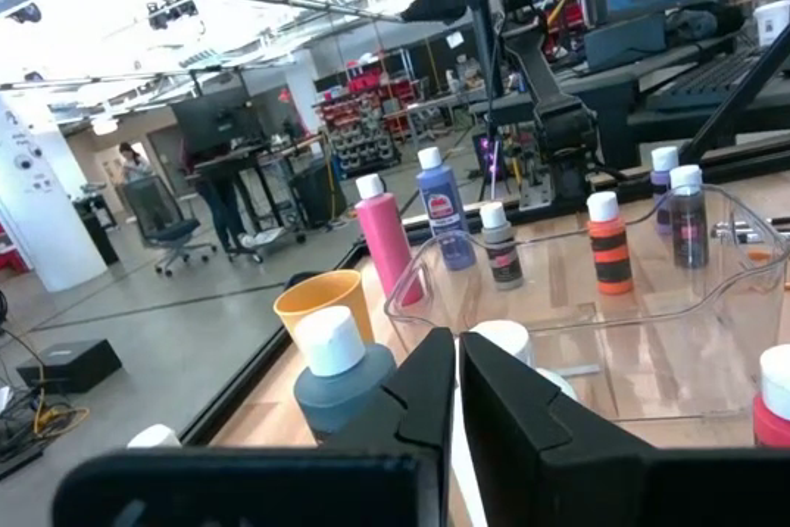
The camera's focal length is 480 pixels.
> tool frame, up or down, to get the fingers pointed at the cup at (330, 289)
down
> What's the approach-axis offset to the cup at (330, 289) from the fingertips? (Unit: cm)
32.2
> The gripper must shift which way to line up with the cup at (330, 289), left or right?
left
